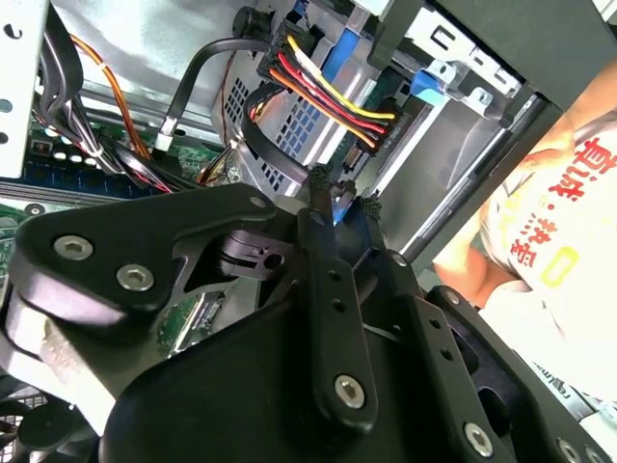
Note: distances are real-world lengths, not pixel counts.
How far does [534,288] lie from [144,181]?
0.66m

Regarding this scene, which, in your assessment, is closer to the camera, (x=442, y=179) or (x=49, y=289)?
(x=49, y=289)

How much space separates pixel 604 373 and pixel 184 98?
0.70 meters

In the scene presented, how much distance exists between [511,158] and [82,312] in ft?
0.69

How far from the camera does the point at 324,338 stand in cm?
7.2

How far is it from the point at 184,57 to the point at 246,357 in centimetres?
25.4

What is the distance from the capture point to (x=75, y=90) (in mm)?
146

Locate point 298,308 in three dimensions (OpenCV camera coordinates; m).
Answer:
(-0.002, 0.018, 0.086)

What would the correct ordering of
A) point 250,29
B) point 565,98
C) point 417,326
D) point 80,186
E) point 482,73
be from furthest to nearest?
1. point 80,186
2. point 250,29
3. point 565,98
4. point 482,73
5. point 417,326

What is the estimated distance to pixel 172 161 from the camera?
28.7 cm

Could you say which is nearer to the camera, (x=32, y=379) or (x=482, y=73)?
(x=32, y=379)

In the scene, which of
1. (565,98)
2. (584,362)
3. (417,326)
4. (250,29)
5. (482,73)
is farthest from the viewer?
(584,362)

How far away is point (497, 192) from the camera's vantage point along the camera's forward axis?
69.0cm

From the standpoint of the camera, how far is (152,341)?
0.236 feet

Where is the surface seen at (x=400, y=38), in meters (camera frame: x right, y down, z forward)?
(0.032, -0.066, 0.131)

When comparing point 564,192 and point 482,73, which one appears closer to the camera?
point 482,73

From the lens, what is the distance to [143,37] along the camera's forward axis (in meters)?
0.25

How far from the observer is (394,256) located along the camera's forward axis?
0.13 m

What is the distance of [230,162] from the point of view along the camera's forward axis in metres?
0.26

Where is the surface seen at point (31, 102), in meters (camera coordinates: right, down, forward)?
(-0.076, -0.035, 0.104)

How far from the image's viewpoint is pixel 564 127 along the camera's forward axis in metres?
0.41

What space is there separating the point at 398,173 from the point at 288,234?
0.18 meters

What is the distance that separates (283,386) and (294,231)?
0.176 feet
